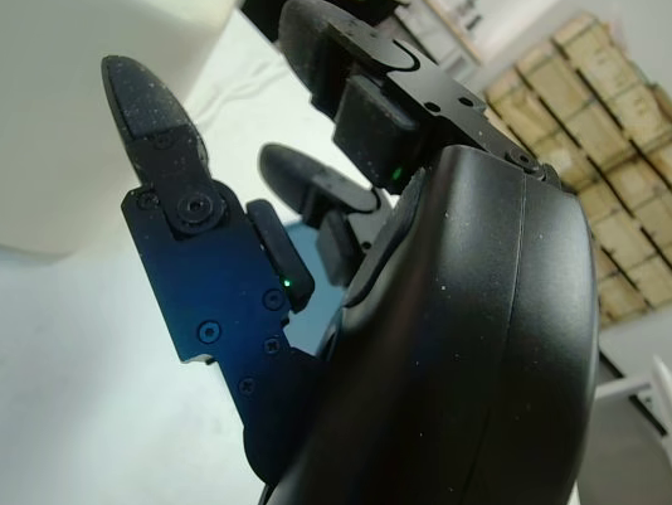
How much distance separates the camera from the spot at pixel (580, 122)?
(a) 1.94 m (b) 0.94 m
(a)

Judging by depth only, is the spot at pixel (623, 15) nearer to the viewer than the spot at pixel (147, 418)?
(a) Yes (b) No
(b)

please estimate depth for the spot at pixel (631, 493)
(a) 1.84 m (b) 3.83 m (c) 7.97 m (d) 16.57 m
(a)

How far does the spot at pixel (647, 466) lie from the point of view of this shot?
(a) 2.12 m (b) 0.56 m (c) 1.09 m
(a)

